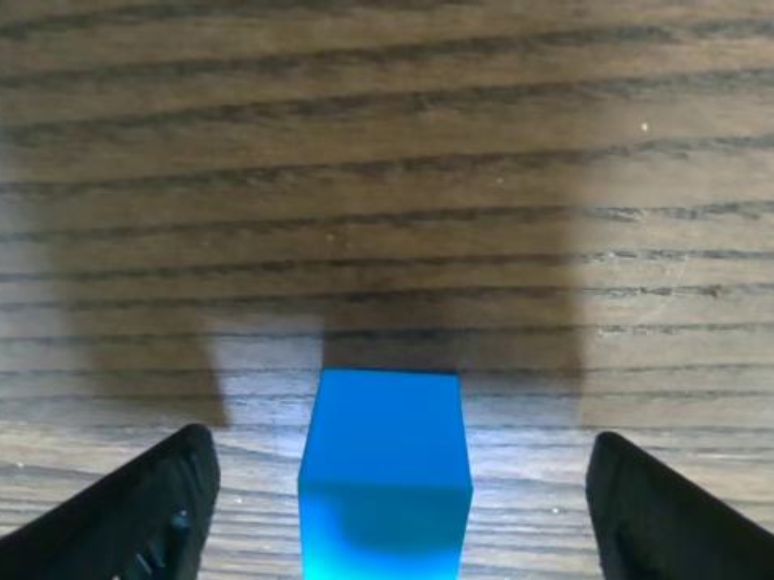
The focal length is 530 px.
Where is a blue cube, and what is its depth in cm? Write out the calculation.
Pixel: (387, 466)
Opposite edges: (299, 473), (470, 473)
Size in pixels = 470 - 299 = 171 px
Actual size ~ 2.6 cm
Distance from the camera = focal length * actual size / size in pixels = 530 * 2.6 / 171 = 8.1 cm
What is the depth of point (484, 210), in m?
0.09
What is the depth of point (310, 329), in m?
0.10
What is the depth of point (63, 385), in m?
0.10
